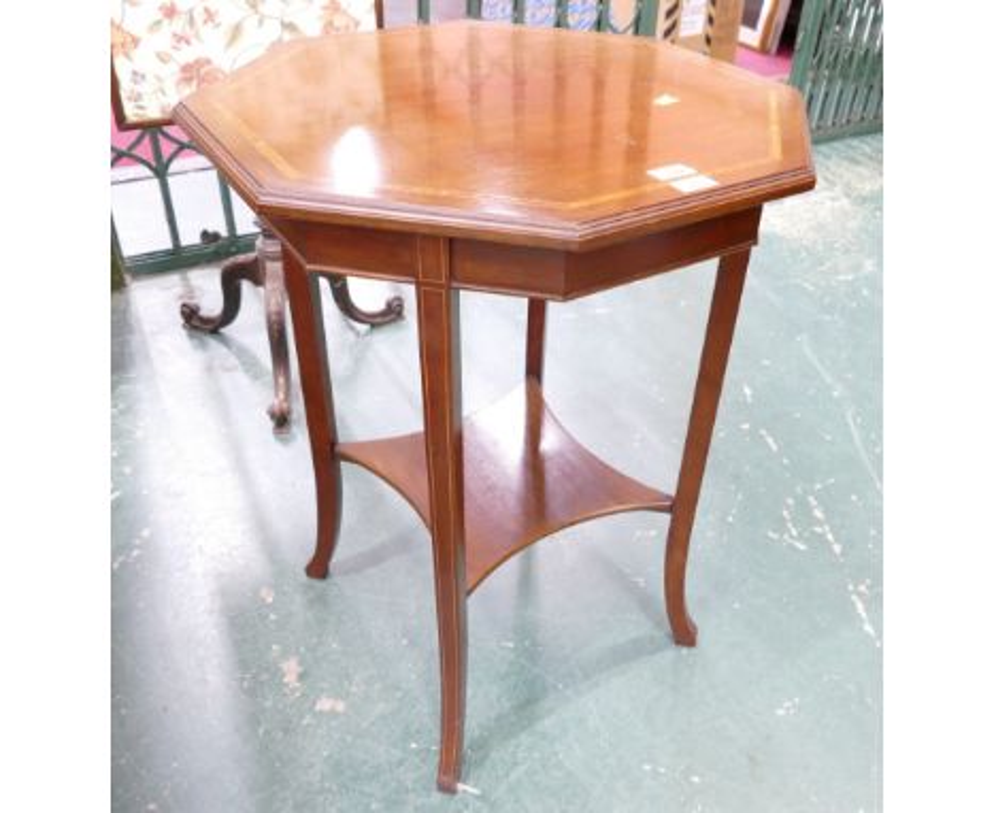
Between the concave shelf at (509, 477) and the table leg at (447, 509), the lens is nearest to the table leg.
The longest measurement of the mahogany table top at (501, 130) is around sixty-three centimetres.
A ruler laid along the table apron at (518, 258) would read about forty-three centimetres.
